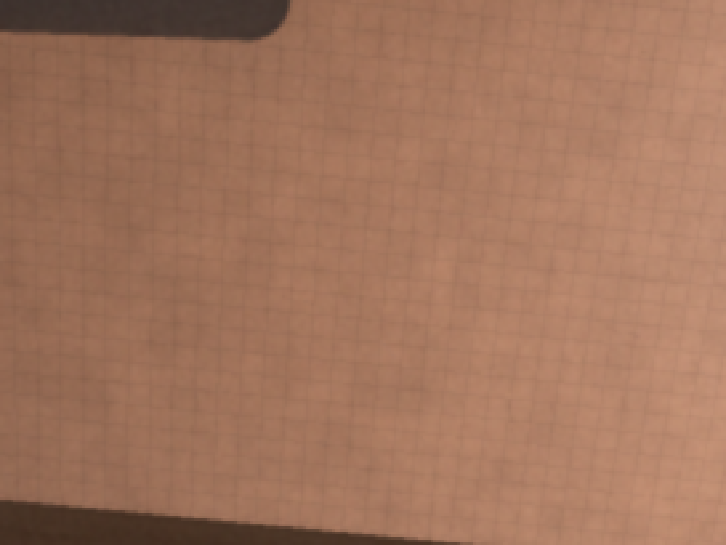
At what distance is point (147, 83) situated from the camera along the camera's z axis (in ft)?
3.59

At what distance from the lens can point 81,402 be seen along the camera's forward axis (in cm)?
118.0

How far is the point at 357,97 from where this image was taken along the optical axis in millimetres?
1075

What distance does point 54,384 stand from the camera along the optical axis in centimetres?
117.8

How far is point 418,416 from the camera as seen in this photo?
114.7cm

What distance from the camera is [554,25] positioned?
3.414ft

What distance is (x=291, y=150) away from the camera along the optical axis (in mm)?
1094

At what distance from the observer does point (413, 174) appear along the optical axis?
1.09 meters

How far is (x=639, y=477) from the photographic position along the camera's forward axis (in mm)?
1140
